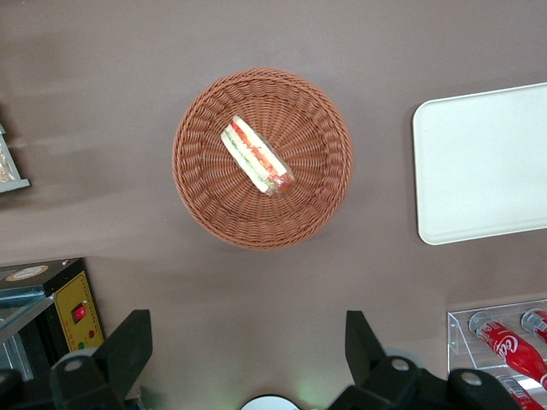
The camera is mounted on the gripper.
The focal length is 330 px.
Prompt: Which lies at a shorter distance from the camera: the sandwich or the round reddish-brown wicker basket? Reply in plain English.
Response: The sandwich sits closer.

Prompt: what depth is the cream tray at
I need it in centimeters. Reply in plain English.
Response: Somewhere near 59.9 centimetres.

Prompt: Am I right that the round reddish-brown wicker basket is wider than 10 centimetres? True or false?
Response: true

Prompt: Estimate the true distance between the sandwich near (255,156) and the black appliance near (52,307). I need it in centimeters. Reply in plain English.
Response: 39.9 centimetres or so.

